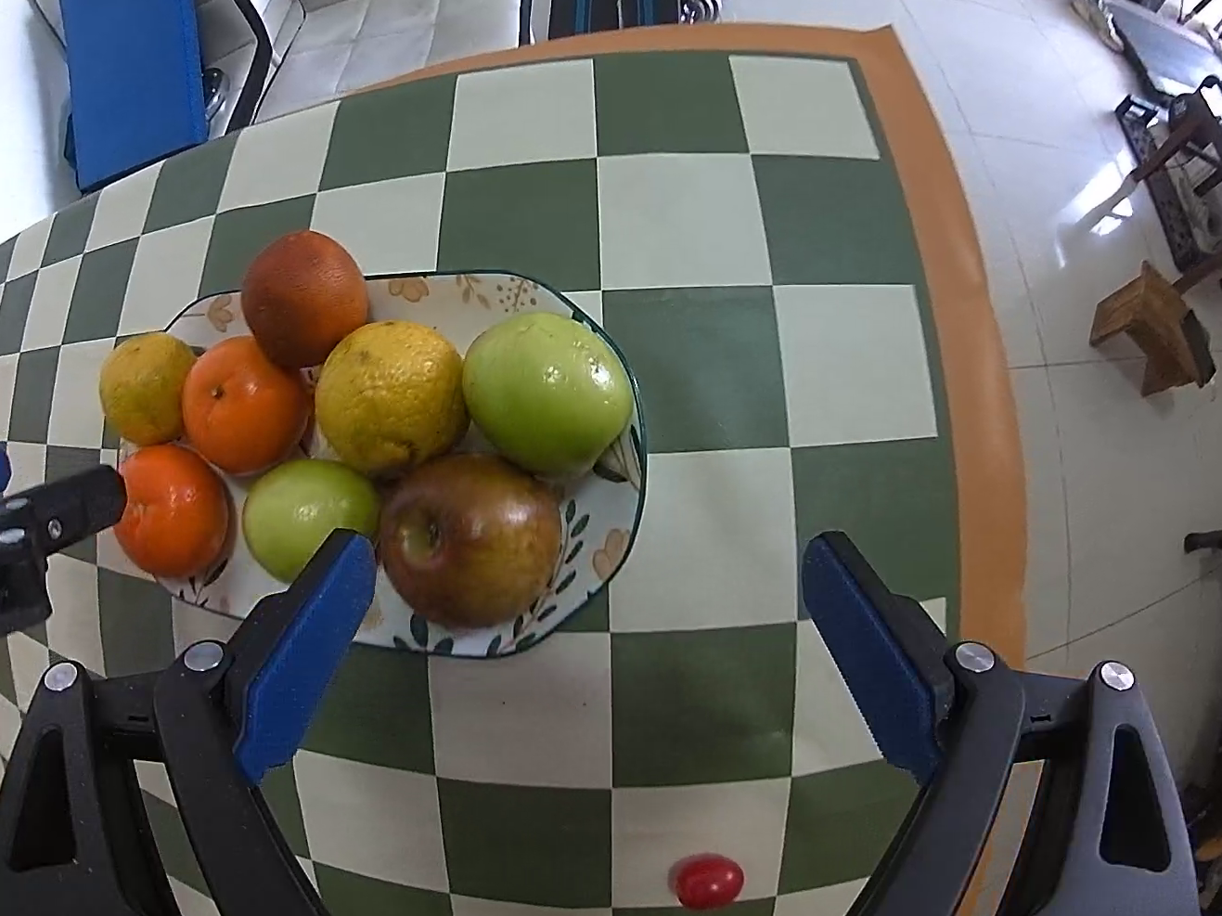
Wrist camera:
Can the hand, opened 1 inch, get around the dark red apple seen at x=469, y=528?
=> No.
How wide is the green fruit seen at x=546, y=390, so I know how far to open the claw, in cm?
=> ~5.7 centimetres.
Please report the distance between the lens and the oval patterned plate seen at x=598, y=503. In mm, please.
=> ~215 millimetres.
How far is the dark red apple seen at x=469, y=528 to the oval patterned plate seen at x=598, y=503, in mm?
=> ~60 millimetres.
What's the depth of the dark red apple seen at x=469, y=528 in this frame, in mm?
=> ~171 millimetres.
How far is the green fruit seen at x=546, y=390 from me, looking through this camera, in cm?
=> ~18.2 centimetres.
